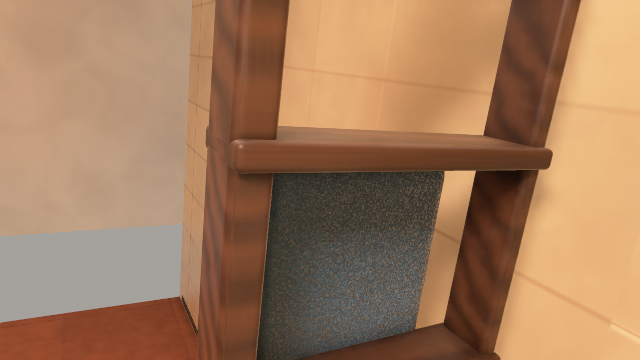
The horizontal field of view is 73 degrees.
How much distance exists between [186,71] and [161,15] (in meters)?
0.40

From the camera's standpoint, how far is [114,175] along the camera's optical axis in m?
3.15

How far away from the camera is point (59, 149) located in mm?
2939

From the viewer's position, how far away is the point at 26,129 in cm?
282.0

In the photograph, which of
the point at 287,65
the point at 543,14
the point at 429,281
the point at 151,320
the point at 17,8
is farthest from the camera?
the point at 17,8

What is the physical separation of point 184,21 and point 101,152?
1.10 metres

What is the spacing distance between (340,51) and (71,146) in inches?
105.46

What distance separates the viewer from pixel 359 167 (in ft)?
1.11

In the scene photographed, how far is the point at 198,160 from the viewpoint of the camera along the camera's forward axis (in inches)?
79.49

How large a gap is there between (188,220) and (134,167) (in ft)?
4.05

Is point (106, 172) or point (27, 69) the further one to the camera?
point (106, 172)

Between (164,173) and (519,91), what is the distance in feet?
10.42

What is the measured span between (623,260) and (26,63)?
3233mm

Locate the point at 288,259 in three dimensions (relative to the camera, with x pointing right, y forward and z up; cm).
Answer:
(-3.1, 42.8, -7.8)

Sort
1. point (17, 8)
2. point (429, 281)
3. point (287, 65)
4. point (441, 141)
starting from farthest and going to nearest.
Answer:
point (17, 8) > point (287, 65) > point (429, 281) > point (441, 141)

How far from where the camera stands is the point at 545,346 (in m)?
0.53

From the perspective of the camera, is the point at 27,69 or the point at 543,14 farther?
the point at 27,69

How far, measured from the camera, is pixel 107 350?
6.405 feet

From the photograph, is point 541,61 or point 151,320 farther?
point 151,320

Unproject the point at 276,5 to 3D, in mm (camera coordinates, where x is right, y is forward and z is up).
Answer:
(-28, 283, 113)

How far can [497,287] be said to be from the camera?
494 mm

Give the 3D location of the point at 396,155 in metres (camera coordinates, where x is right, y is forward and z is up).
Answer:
(0.062, 0.353, 0.020)

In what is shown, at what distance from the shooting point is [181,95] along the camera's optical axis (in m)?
3.22
